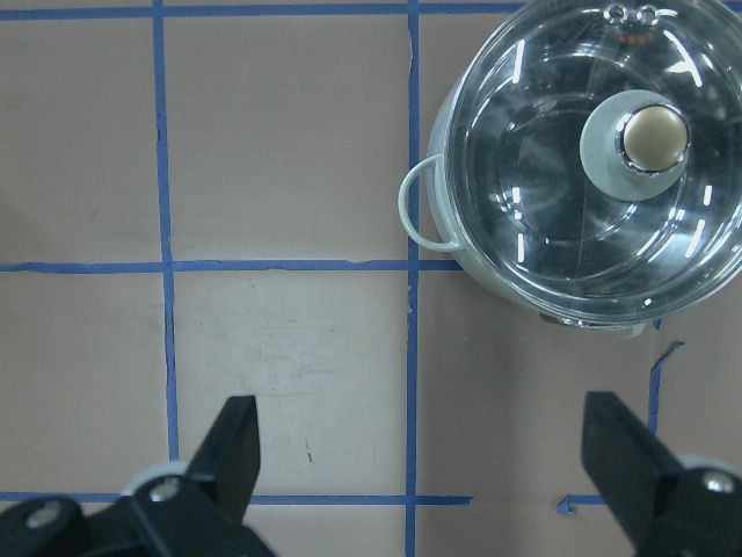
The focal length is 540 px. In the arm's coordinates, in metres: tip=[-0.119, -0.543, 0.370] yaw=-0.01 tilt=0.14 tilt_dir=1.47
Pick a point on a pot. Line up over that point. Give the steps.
Pot: at (619, 214)
Where the gripper would land: (397, 289)
Offset right in the picture ≈ 0.194 m
Offset up in the picture ≈ 0.067 m
Picture right, in the arm's axes = (cos(yaw), sin(yaw)) = (cos(-0.01), sin(-0.01)) = (1.000, -0.010)
Picture up, in the arm's axes = (-sin(yaw), cos(yaw)) = (0.010, 1.000)
Move = offset right × picture right + offset up × picture up = 0.194 × (1.000, -0.010) + 0.067 × (0.010, 1.000) = (0.195, 0.065) m
New position = tip + move = (-0.119, -0.543) + (0.195, 0.065) = (0.076, -0.478) m
Distance to move = √(0.195² + 0.065²) = 0.206 m
Already lined up (within 0.02 m)? 0.206 ≥ 0.02, so no
